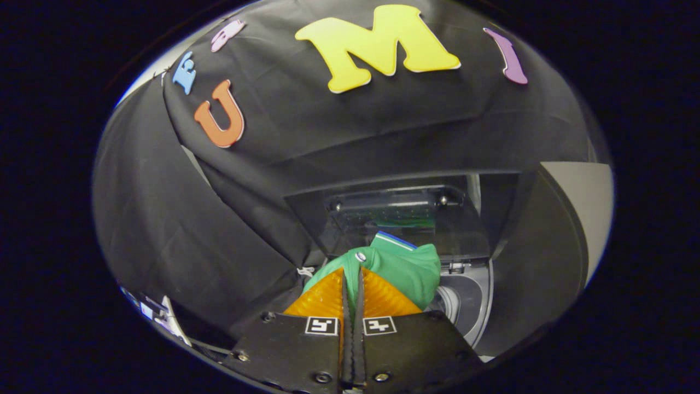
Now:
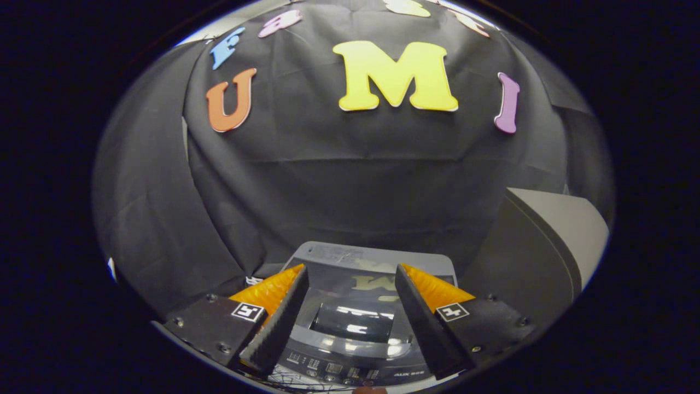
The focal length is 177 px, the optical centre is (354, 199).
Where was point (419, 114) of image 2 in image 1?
[420, 78]
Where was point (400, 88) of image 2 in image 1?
[388, 56]
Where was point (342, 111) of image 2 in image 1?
[335, 95]
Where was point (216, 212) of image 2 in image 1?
[252, 218]
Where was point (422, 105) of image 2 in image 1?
[420, 68]
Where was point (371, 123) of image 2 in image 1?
[371, 98]
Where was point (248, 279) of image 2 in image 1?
[299, 270]
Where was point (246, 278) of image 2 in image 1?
[297, 269]
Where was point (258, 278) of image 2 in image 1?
[309, 267]
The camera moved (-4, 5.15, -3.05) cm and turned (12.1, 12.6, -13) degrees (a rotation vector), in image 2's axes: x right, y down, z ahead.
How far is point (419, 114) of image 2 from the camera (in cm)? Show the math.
Same point in image 1: (420, 78)
Lens distortion: too large to triangulate
Estimated depth: about 45.0 cm
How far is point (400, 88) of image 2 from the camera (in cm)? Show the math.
Same point in image 1: (388, 56)
Lens distortion: too large to triangulate
Estimated depth: about 41.3 cm
